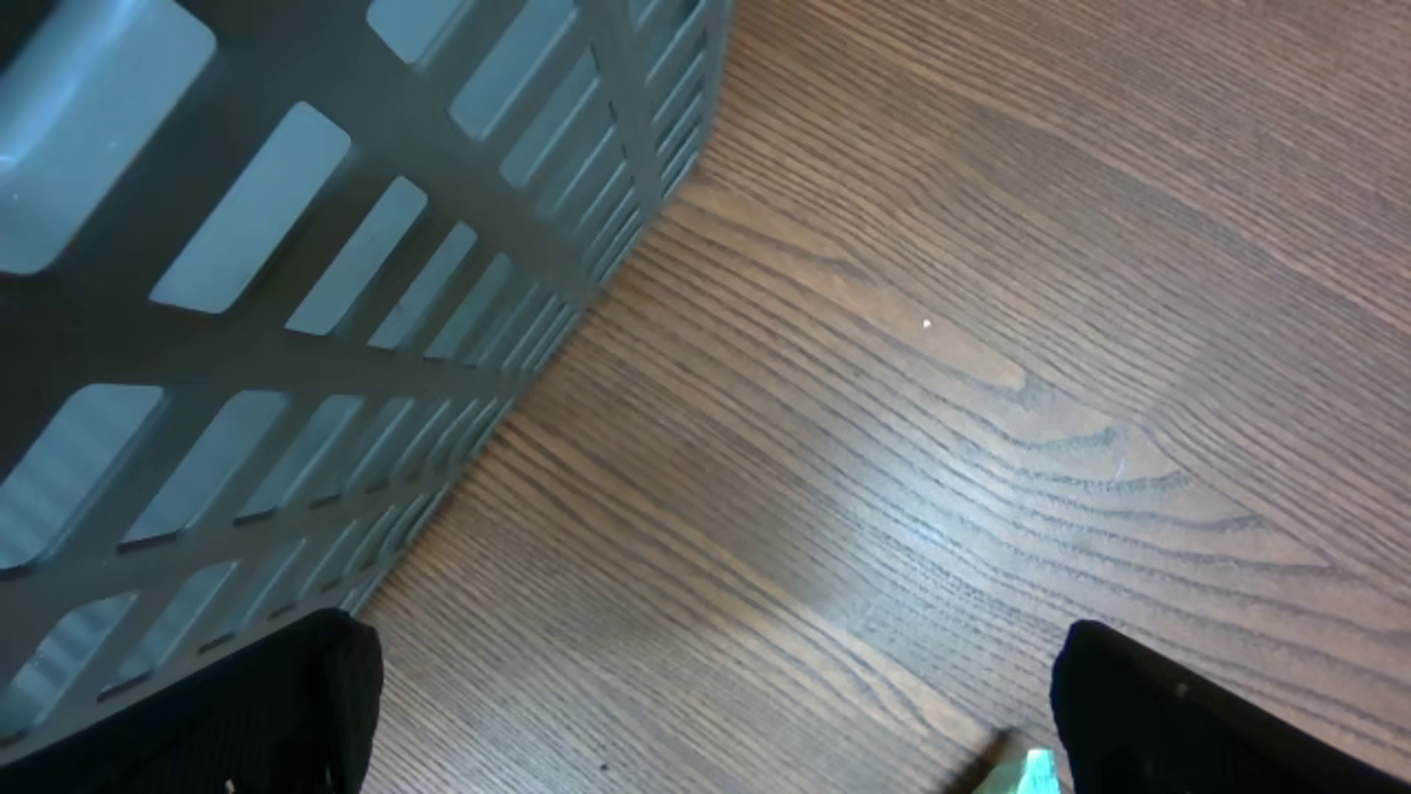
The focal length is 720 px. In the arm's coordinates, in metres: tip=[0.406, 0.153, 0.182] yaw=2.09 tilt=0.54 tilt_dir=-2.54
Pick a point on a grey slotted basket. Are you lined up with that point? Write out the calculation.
Grey slotted basket: pixel (477, 175)
Where the gripper would land: (728, 526)
Gap right in the image ~ -0.045 m
Gap up in the image ~ 0.079 m
Image right, in the arm's axes = (cos(yaw), sin(yaw)) = (cos(2.09), sin(2.09)) = (-0.496, 0.868)
Image up, in the arm's axes = (-sin(yaw), cos(yaw)) = (-0.868, -0.496)
Move = gap right * image right + gap up * image up = -0.045 * (-0.496, 0.868) + 0.079 * (-0.868, -0.496) = (-0.046, -0.078) m
Target = tip + move = (0.406, 0.153) + (-0.046, -0.078) = (0.360, 0.075) m
Length of the move = sqrt((-0.046)**2 + (-0.078)**2) = 0.091 m
Lined up (within 0.02 m)? 0.091 >= 0.02, so no
